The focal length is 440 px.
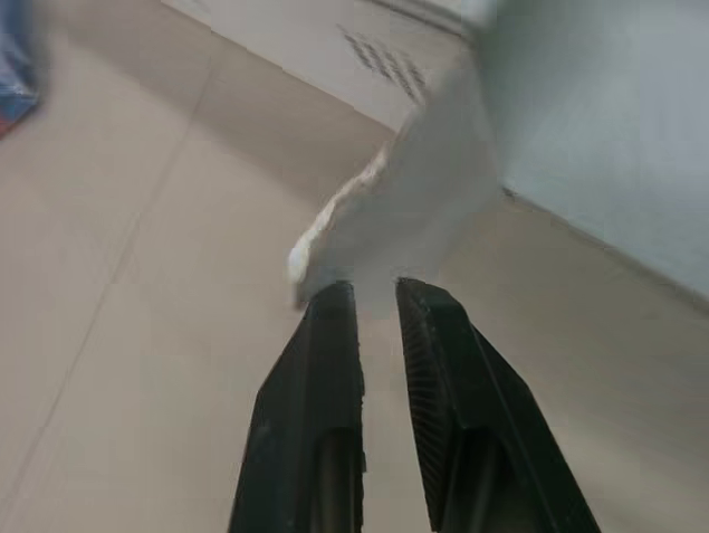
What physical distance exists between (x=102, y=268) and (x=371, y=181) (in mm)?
172

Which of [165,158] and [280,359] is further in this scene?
[165,158]

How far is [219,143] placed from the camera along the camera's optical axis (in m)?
0.193

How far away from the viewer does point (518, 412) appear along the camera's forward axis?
6.2 centimetres

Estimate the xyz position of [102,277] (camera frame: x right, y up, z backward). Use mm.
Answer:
(-118, -5, -205)

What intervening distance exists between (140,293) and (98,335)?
1.17 inches

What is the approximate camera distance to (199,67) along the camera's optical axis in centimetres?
20.7

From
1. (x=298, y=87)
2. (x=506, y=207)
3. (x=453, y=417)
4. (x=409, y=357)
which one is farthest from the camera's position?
(x=298, y=87)

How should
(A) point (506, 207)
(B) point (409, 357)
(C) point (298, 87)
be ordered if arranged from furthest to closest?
(C) point (298, 87) → (A) point (506, 207) → (B) point (409, 357)

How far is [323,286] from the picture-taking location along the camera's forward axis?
8.7 centimetres

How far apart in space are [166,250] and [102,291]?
41mm

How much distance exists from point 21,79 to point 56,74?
0.019 m

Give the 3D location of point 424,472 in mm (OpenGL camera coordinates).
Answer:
(12, -34, -73)

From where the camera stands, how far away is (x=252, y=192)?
0.179 m

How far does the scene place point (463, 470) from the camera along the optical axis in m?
0.061

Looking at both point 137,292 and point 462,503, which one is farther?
point 137,292

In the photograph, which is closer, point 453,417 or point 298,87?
point 453,417

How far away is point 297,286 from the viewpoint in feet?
0.274

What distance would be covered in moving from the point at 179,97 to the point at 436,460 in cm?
20.4

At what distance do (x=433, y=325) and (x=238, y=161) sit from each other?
0.140 metres

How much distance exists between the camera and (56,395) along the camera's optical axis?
0.203m

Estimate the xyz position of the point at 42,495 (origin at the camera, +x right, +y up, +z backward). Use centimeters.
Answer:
(-13.6, -10.0, -19.1)

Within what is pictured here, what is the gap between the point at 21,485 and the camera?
0.195 m
